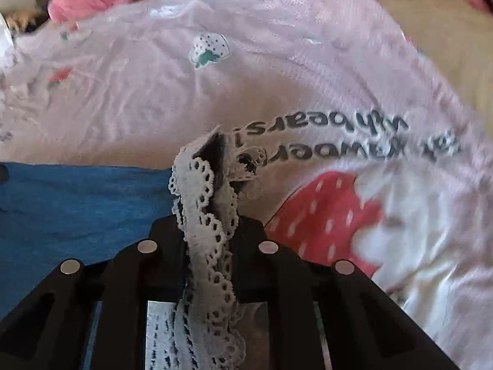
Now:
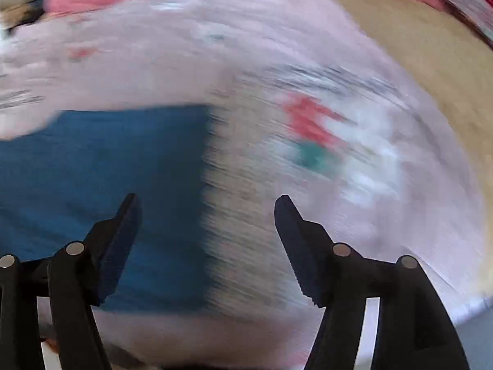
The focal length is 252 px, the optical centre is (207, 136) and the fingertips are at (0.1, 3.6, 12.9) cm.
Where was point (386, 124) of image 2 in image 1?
[446, 224]
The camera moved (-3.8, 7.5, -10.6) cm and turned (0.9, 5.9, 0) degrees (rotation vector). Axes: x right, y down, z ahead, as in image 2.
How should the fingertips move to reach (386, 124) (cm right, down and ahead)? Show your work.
Match in image 1: (446, 224)
Lens distortion: too large to triangulate
Estimated depth ≈ 22.1 cm
Right of the camera ≈ 19.3 cm
Down from the camera ≈ -1.3 cm
Offset = (right, down, depth) - fingertips = (19.3, -1.3, 22.1) - (0.1, 3.6, 12.9) = (19.2, -4.9, 9.2) cm
Is that point where the fingertips would close? no
